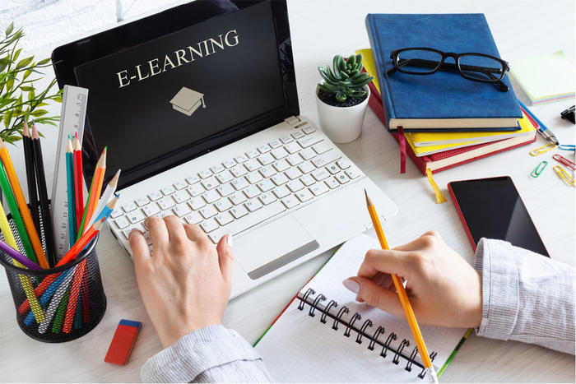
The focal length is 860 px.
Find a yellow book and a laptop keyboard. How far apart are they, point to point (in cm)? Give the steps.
Yellow book: at (463, 143), depth ≈ 85.0 cm
Laptop keyboard: at (247, 187), depth ≈ 82.4 cm
Difference in the image plane ≈ 21.6 cm
Depth difference = 85.0 − 82.4 = 2.6 cm
Distance = √(difference in the image plane² + depth difference²) = √(21.6² + 2.6²) = 21.8 cm
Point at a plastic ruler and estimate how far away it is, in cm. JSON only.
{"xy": [59, 179], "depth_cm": 70.4}
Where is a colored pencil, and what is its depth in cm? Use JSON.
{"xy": [44, 196], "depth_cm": 70.8}
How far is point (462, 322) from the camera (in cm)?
71.1
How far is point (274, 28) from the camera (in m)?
0.835
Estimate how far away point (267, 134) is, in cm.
87.3
